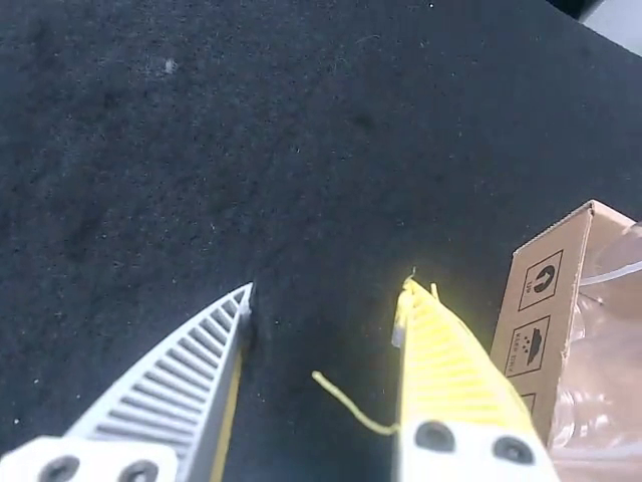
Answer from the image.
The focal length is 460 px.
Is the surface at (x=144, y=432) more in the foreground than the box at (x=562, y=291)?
yes
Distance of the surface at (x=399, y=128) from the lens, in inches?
10.1 inches
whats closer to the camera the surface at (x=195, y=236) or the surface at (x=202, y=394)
the surface at (x=202, y=394)
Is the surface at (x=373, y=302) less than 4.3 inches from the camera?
no
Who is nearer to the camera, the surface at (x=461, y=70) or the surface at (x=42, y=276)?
the surface at (x=42, y=276)
